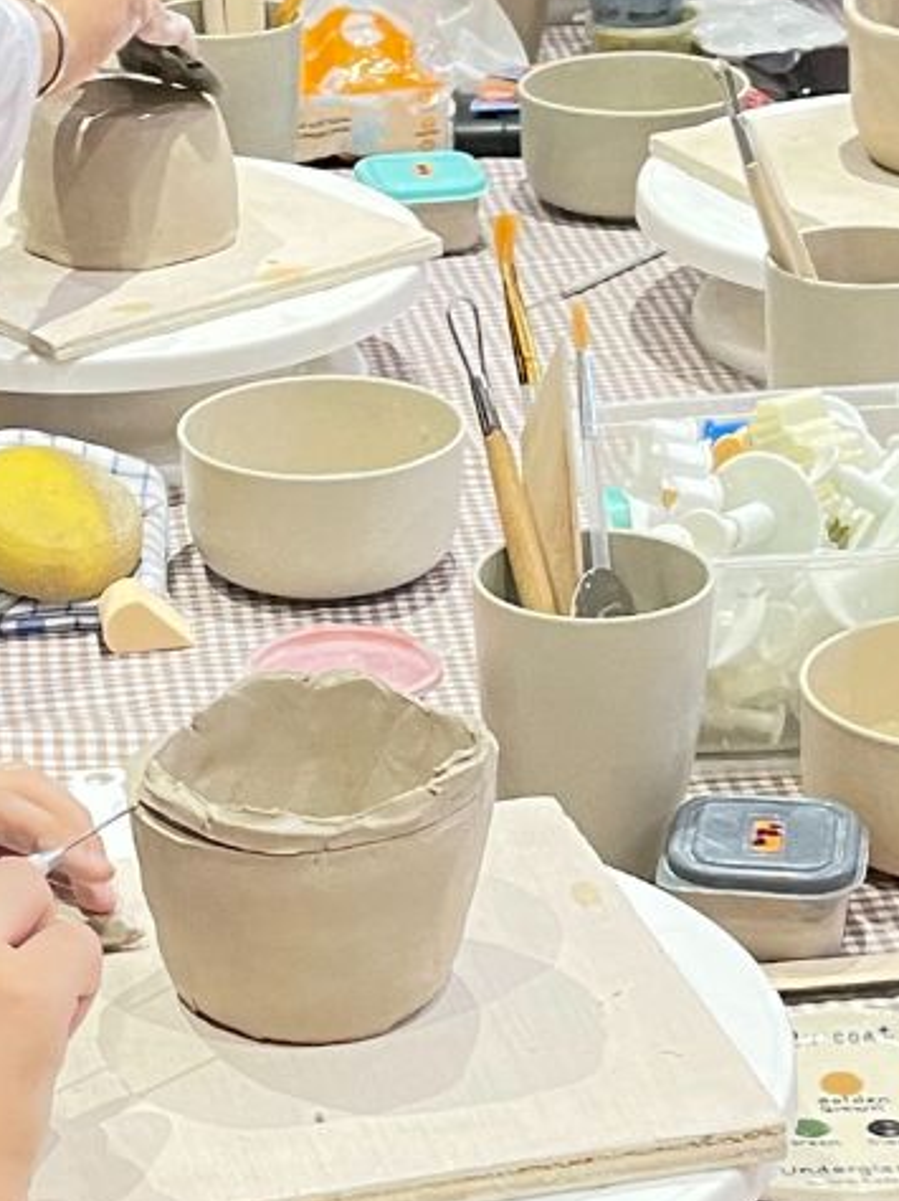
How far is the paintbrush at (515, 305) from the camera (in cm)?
116.3
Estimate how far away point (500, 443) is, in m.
1.09
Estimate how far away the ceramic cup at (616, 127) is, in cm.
181.9
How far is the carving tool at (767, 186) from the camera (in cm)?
143.8
